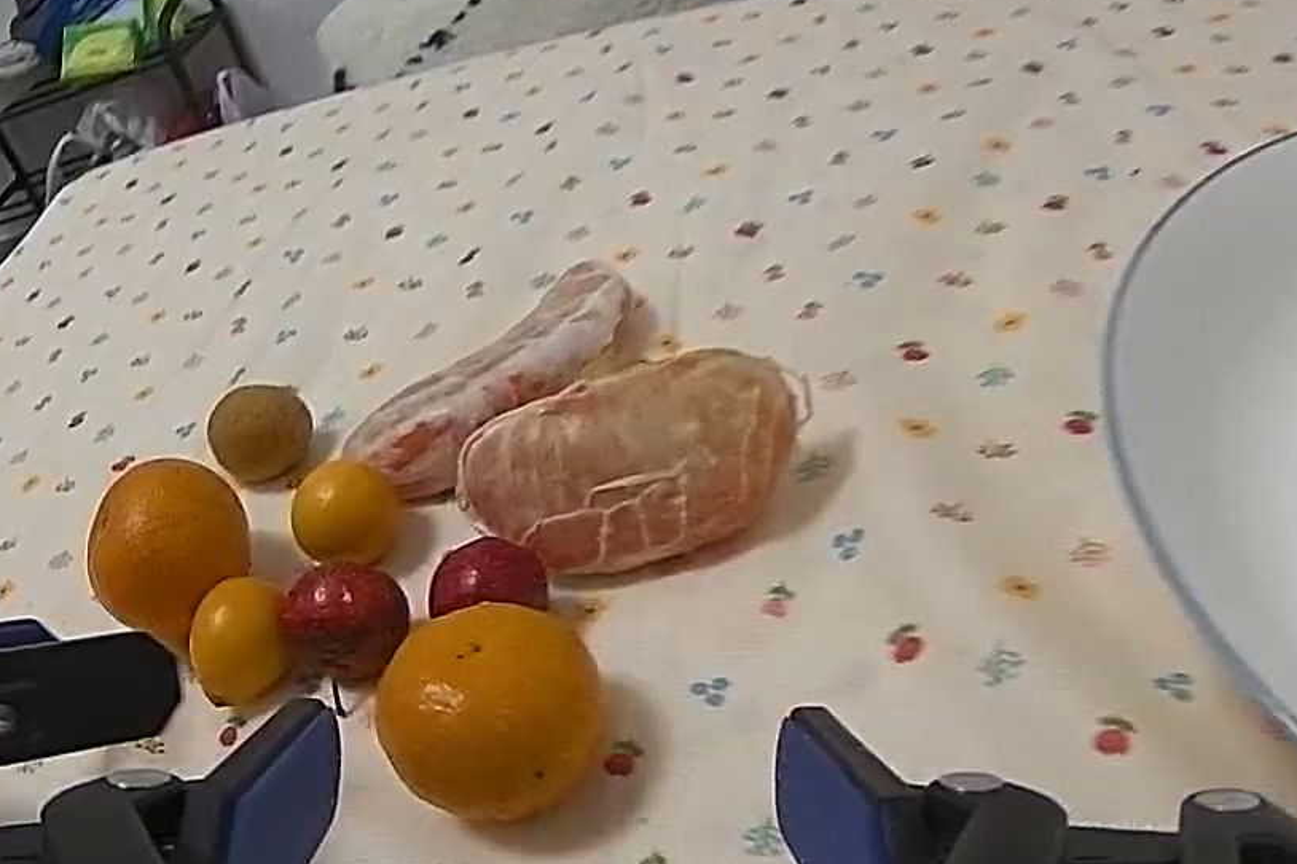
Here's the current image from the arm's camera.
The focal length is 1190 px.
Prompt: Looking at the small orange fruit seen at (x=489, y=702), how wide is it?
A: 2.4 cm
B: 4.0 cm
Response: B

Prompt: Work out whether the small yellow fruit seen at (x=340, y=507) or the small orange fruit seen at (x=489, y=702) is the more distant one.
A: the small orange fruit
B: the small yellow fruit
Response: B

